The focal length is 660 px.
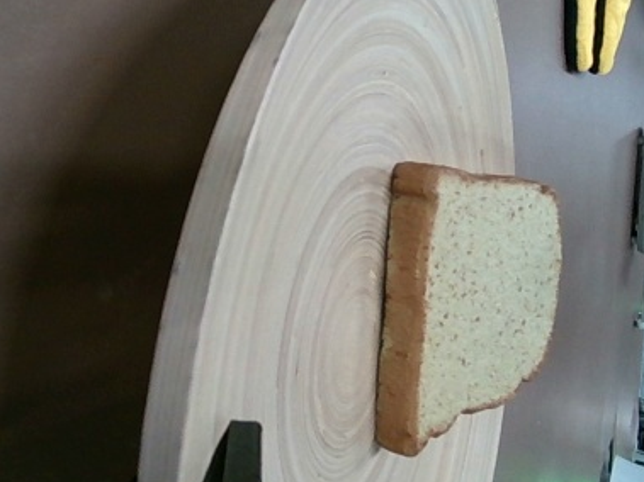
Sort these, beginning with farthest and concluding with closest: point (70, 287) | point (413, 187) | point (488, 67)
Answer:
point (488, 67)
point (413, 187)
point (70, 287)

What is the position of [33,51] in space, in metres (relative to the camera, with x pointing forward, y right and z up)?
(0.130, -0.060, 0.040)

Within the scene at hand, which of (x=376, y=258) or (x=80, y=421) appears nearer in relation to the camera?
(x=80, y=421)

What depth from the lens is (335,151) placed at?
0.690 feet

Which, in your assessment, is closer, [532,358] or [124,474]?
[124,474]

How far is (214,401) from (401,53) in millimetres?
140

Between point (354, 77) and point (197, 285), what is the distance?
0.374 feet

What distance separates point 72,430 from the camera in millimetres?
151

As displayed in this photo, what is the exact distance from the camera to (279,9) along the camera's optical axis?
0.136 m

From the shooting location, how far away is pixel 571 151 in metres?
0.698

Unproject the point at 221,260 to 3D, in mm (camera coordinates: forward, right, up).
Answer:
(116, -18, -3)

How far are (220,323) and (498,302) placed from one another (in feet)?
0.599

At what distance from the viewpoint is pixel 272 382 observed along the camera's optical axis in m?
0.192

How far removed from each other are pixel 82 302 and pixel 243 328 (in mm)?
42

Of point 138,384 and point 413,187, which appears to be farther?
point 413,187

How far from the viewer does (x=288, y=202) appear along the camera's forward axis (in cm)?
18.6

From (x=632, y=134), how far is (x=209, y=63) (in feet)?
3.925

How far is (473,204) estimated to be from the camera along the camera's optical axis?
0.276 meters

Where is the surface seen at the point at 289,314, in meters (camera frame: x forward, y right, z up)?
(0.199, -0.010, -0.022)

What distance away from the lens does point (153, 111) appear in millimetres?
166

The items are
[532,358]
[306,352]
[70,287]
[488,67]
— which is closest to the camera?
[70,287]

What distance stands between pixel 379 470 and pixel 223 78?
170mm

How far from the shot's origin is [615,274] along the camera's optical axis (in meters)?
1.145
